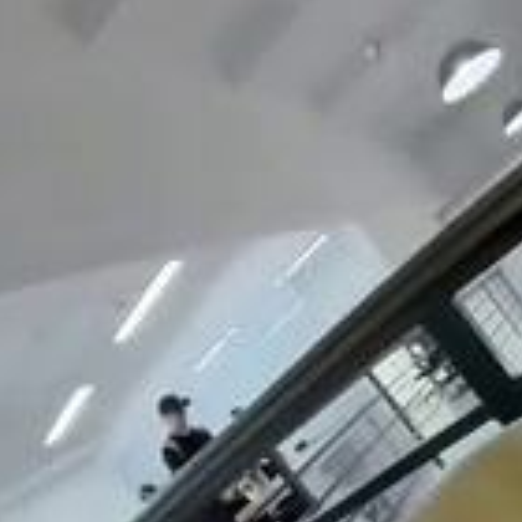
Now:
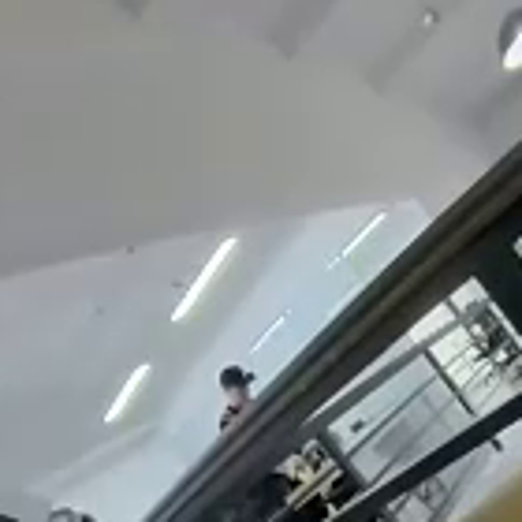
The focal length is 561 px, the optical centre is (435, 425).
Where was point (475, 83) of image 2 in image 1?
[414, 111]
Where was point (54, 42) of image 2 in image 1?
[8, 69]
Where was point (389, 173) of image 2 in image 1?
[331, 199]
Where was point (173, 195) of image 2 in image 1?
[123, 223]
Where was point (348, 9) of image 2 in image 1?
[294, 39]
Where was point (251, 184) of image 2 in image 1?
[198, 212]
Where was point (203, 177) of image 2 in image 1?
[152, 205]
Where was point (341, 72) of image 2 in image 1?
[285, 100]
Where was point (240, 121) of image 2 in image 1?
[187, 149]
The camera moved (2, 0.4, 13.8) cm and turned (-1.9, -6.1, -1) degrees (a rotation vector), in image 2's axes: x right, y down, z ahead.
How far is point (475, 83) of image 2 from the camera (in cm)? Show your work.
Same point in image 1: (414, 111)
Lens distortion: too large to triangulate
Depth by eye ≈ 577.4 cm
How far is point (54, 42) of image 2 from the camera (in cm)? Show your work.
Same point in image 1: (8, 69)
Lens distortion: too large to triangulate
Depth by eye ≈ 221.6 cm
